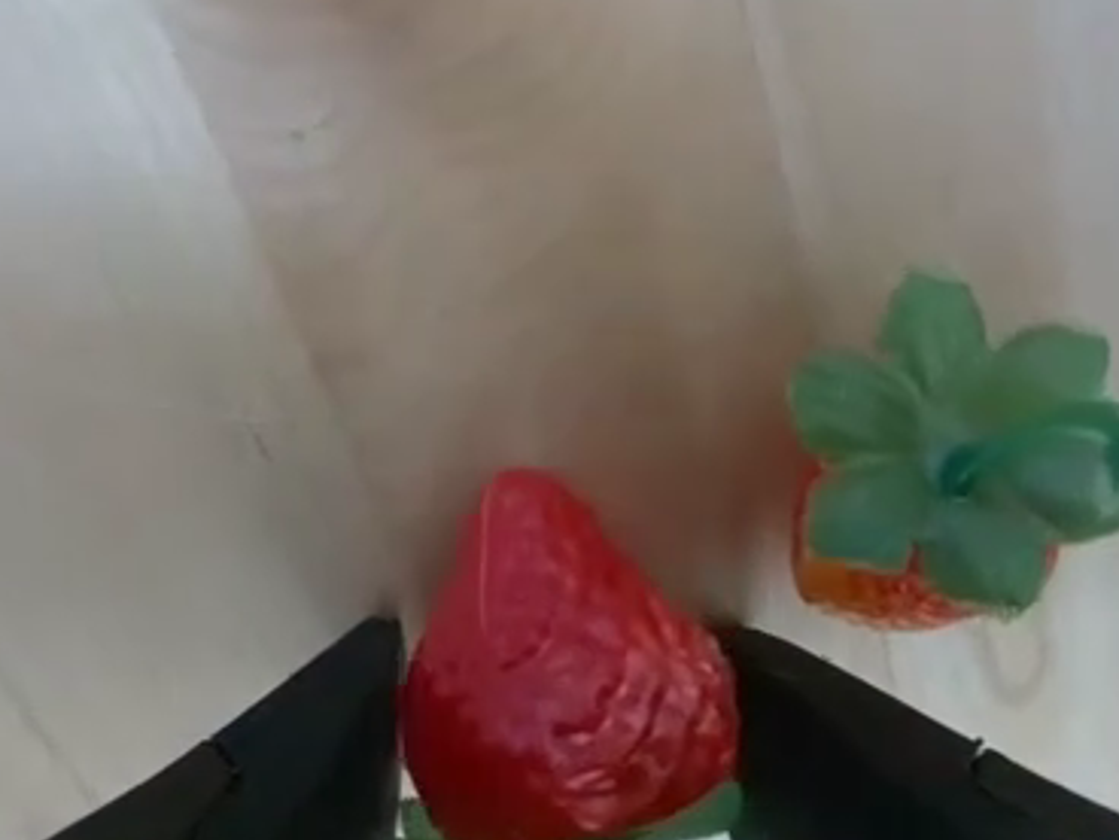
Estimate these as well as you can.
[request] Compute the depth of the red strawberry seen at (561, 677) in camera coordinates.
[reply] Depth: 8.3 centimetres.
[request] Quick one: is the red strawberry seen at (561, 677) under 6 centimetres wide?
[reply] yes
